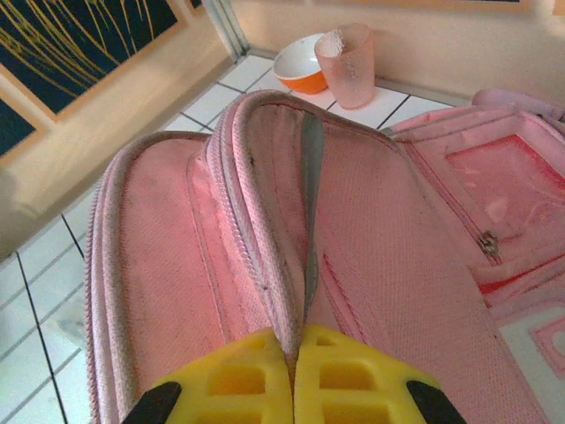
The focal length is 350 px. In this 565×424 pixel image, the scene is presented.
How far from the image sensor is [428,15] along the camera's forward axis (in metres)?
0.429

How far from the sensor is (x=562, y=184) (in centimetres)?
29.5

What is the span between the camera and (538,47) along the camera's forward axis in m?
0.365

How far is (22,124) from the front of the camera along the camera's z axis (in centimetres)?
62.5

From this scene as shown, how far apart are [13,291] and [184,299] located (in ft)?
2.069

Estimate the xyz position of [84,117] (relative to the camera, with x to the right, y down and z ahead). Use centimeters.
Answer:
(-39.0, -19.3, 68.2)

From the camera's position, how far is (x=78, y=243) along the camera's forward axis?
580mm

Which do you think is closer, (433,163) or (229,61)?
(433,163)

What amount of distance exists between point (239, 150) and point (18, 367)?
551mm

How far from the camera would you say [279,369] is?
67 mm

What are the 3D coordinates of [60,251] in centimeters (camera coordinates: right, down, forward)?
(-37.5, 6.0, 58.5)

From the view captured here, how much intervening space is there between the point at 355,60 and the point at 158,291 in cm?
44.7

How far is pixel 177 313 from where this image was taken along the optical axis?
0.327 feet

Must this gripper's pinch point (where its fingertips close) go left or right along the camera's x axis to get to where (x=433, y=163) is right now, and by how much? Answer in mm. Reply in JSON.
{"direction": "right", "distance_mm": 129}

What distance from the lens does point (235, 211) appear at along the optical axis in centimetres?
9.4

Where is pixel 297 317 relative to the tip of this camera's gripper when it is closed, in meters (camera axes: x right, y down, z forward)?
(0.002, -0.010, -0.011)

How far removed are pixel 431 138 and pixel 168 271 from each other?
279 mm

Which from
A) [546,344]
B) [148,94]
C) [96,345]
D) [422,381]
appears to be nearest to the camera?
[422,381]

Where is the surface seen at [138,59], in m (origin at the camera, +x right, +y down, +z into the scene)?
(-0.291, -0.315, 0.698)

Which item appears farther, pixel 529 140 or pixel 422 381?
pixel 529 140

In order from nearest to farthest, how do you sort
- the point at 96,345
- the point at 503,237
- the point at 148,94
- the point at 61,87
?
the point at 96,345 < the point at 503,237 < the point at 61,87 < the point at 148,94

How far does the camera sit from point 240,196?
0.095m

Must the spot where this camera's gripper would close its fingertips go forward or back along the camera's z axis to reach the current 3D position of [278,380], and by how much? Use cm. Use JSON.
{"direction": "back", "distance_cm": 2.9}

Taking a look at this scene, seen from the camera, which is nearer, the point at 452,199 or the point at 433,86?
the point at 452,199

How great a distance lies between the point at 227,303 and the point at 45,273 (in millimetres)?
596

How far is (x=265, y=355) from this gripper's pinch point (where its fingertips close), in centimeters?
2.1

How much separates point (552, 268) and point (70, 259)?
627 mm
